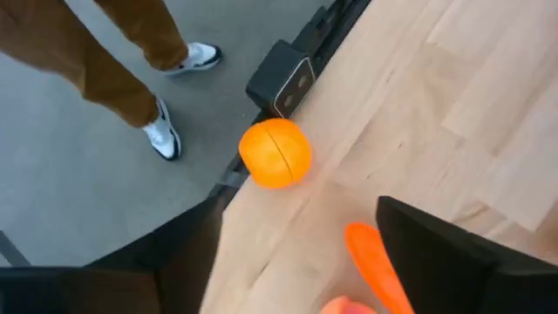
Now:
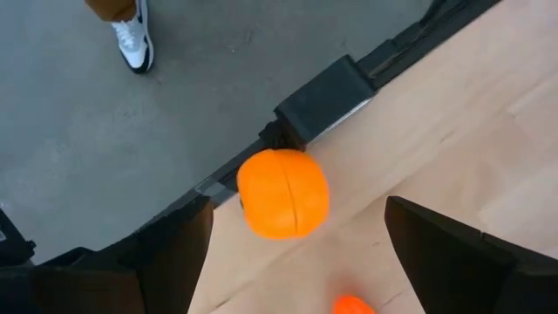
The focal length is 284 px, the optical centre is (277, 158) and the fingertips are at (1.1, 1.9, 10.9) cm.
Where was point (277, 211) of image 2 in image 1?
[272, 161]
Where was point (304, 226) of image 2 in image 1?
[296, 169]
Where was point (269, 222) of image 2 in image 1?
[269, 174]
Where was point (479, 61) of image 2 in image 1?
[391, 16]
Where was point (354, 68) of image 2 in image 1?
[291, 48]
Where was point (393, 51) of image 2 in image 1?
[319, 31]
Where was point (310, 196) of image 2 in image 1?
[293, 146]
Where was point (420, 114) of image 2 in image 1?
[364, 69]
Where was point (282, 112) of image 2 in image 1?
[252, 90]
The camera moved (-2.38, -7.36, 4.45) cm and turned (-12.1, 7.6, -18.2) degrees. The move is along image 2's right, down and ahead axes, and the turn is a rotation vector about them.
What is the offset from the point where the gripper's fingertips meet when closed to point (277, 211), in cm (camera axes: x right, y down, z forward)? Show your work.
Match in image 1: (272, 161)
Lens distortion: small
With the camera's turn undone = (272, 161) rotated by (12.1, -7.6, 18.2) degrees = (243, 93)
Shift in y = 93 - 211 = -118 px
Pixels from centre = 93 - 158 = -65 px
Depth = (focal length × move down - pixels from centre × move ahead) / shift = (284 × (-7.36) - (-65) × 4.45) / (-118) = (-2090.24 - (-289.25)) / (-118) = -1800.99 / (-118) = 15.3 cm
Right of the camera = (x - centre x) × depth / focal length = (277 - 277) × 15.3 / 284 = 0.0 cm
Down from the camera = (y - centre y) × depth / focal length = (211 - 158) × 15.3 / 284 = 2.9 cm
From the fingertips = (right, down, depth) - fingertips = (0.0, 2.9, 15.3) - (1.1, 1.9, 10.9) = (-1.1, 1.0, 4.4) cm
Between the fingers? no
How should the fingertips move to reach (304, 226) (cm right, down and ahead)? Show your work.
Match in image 1: (296, 169)
Lens distortion: small
With the camera's turn undone = (296, 169) rotated by (12.1, -7.6, 18.2) degrees = (264, 109)
Shift in y = 109 - 226 = -117 px
Pixels from centre = 109 - 158 = -49 px
Depth = (focal length × move down - pixels from centre × move ahead) / shift = (284 × (-7.36) - (-49) × 4.45) / (-117) = (-2090.24 - (-218.05)) / (-117) = -1872.19 / (-117) = 16.0 cm
Right of the camera = (x - centre x) × depth / focal length = (304 - 277) × 16.0 / 284 = 1.5 cm
Down from the camera = (y - centre y) × depth / focal length = (226 - 158) × 16.0 / 284 = 3.8 cm
From the fingertips = (right, down, depth) - fingertips = (1.5, 3.8, 16.0) - (1.1, 1.9, 10.9) = (0.4, 1.9, 5.1) cm
Between the fingers? no
